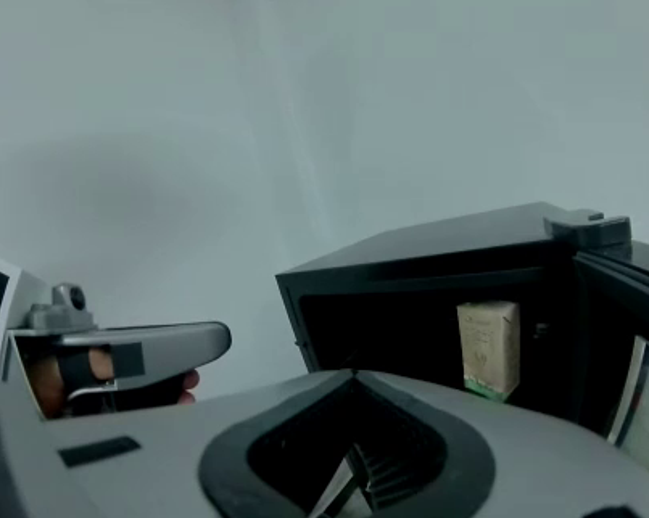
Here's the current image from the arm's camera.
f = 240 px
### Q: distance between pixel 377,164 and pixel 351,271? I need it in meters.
0.396 meters

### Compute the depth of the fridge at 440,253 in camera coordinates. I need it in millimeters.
200 millimeters

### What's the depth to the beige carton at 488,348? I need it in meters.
0.202 meters

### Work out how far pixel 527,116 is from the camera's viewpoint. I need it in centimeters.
32.6 centimeters

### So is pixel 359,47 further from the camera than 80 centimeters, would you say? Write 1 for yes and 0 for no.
0

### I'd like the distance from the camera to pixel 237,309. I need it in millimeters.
665 millimeters

